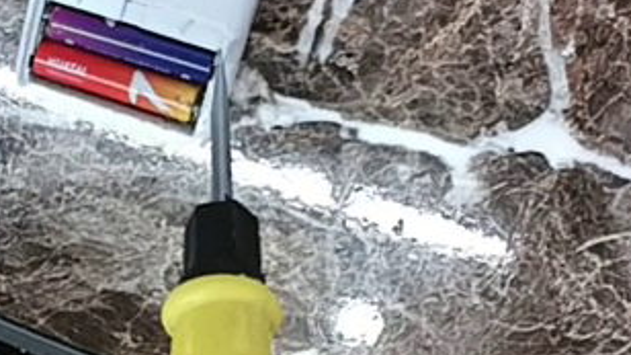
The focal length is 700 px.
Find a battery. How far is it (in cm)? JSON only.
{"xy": [82, 70], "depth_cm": 17.2}
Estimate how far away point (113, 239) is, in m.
0.20
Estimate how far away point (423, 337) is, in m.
0.19
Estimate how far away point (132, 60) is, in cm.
17.0
